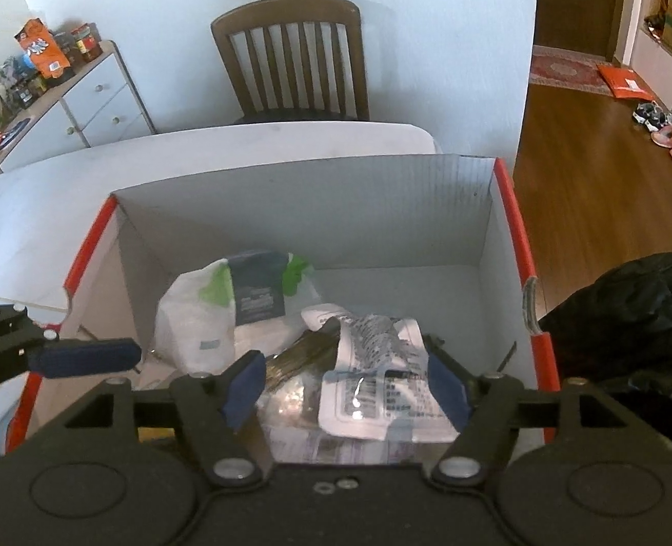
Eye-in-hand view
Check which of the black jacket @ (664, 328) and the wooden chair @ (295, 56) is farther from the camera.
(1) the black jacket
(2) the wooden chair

(2)

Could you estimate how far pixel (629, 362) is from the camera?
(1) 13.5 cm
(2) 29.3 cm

(2)

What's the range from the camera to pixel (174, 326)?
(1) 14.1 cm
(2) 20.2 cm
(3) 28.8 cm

(2)

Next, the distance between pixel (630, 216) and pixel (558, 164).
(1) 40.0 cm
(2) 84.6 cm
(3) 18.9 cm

(1)

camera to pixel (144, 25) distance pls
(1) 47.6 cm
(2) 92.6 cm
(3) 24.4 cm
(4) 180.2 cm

(2)

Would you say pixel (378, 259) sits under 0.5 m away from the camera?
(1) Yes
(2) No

(1)

